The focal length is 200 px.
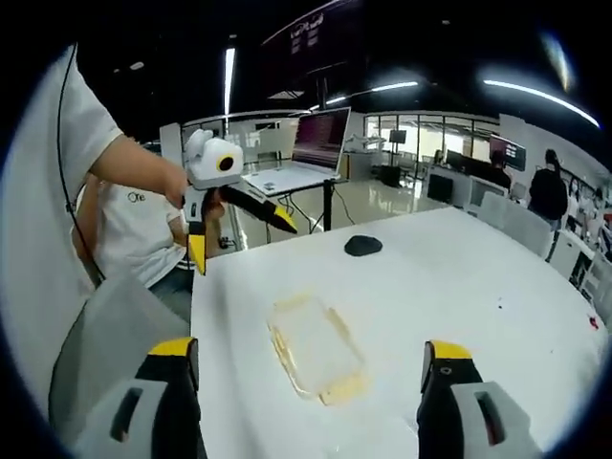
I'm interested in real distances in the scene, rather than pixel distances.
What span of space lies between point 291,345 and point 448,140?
594.7 centimetres

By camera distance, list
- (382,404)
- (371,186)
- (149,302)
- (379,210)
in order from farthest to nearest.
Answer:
(371,186) > (379,210) > (149,302) > (382,404)

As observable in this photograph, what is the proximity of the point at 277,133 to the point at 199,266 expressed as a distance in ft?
18.57

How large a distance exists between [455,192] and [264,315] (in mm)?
4444

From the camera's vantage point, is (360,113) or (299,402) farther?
(360,113)

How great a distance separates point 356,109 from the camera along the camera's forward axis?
514.7cm

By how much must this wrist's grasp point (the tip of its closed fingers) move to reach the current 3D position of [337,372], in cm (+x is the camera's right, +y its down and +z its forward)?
(3.1, 12.4, 11.0)

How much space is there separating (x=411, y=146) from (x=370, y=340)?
19.441 ft

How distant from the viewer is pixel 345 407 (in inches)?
7.42

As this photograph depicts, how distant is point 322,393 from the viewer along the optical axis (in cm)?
21.0

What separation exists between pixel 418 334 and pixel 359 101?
663.7cm

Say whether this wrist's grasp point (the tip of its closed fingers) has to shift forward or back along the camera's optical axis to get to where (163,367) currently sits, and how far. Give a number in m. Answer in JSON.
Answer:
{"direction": "back", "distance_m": 0.068}

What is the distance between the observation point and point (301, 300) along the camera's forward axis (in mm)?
369

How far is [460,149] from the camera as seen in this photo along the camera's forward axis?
144.92 inches

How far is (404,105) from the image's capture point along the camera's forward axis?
423.9cm

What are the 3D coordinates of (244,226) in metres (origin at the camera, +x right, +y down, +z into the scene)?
(-0.821, -0.236, 2.542)

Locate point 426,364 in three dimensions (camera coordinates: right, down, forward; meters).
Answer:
(0.064, 0.064, 0.079)

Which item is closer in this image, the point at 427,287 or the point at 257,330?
the point at 257,330

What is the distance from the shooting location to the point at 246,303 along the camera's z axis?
362mm

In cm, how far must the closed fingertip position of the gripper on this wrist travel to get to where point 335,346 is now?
18.3

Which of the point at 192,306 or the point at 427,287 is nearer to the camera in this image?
the point at 192,306

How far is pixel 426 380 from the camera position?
0.07m

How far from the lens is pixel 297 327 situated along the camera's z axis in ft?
1.03

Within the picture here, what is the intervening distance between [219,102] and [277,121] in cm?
176.0

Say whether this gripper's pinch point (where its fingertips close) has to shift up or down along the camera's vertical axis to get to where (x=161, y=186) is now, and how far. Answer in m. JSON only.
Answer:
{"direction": "up", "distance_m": 0.159}

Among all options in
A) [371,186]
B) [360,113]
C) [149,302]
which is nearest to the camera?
[149,302]

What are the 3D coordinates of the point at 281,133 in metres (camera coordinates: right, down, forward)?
(-0.700, -3.058, 4.923)
